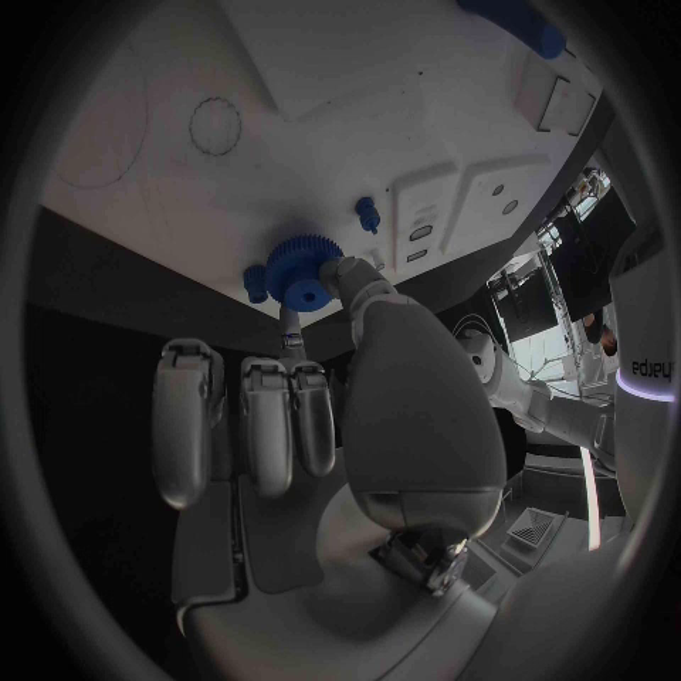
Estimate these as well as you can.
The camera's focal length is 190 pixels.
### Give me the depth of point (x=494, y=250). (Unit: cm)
26.2 centimeters

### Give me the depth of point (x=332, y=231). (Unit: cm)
14.0 centimeters

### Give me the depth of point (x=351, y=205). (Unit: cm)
12.2 centimeters

